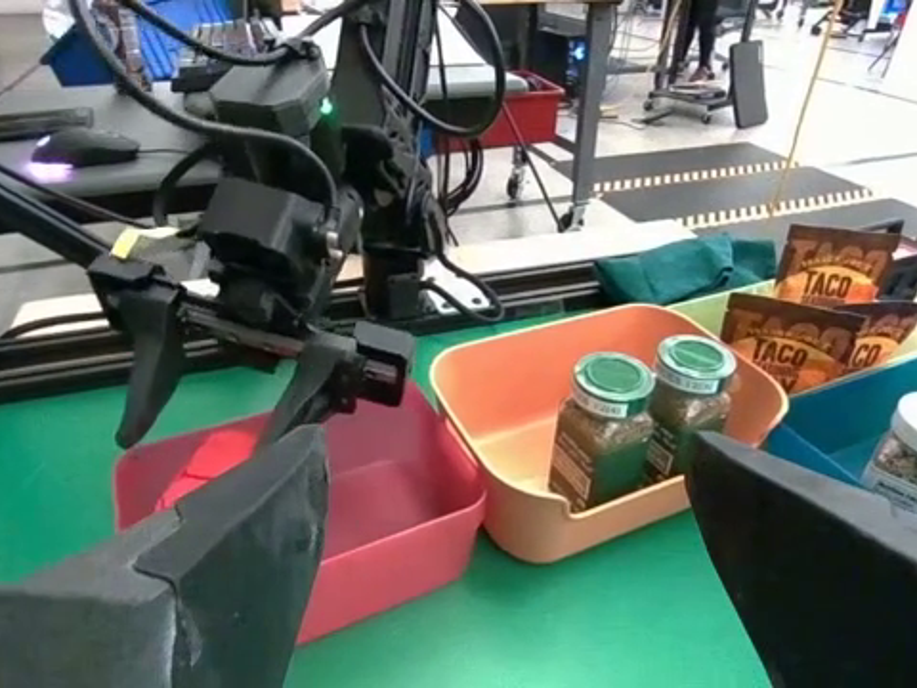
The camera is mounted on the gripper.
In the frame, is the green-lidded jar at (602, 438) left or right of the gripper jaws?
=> right
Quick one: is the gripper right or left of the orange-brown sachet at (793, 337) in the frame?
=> left
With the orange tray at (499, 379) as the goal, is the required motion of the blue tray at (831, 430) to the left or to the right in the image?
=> left
